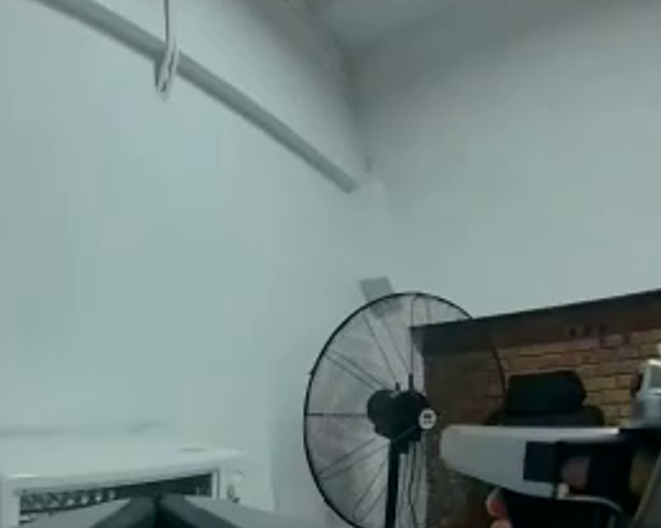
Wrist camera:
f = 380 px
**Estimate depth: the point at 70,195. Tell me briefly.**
Estimated at 0.69 m.

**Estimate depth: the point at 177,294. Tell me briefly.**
Estimated at 0.91 m.

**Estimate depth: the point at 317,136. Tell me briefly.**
Estimated at 1.80 m.

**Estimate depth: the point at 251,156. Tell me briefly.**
Estimated at 1.38 m.

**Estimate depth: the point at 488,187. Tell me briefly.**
Estimated at 2.01 m.

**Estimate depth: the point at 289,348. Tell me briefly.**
Estimated at 1.33 m.

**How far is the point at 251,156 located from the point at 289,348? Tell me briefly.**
About 0.69 m.

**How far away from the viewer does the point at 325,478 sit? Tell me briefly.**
Depth: 1.08 m.

